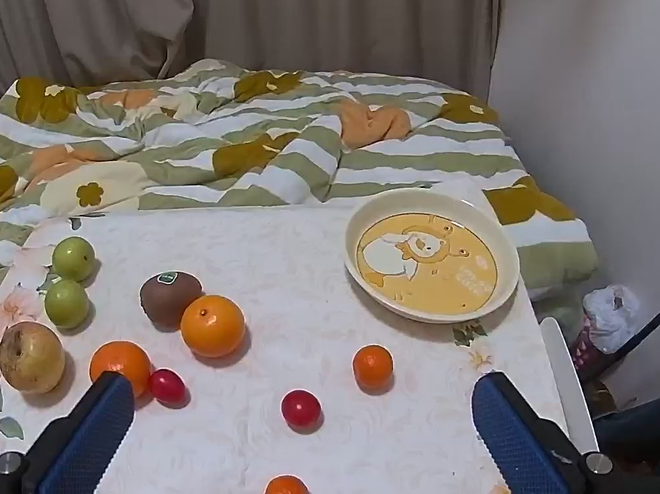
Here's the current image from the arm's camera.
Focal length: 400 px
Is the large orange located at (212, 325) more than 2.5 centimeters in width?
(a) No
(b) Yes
b
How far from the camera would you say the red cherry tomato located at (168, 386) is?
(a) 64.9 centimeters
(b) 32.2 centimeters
b
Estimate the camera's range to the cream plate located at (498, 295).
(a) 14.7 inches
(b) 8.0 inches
a
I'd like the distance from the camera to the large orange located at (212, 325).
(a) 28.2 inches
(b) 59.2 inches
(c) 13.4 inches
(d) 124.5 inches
c
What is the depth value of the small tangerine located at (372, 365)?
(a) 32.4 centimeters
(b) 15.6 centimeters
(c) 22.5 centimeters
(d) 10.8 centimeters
a
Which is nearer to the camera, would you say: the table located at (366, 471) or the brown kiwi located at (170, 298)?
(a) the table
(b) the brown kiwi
a
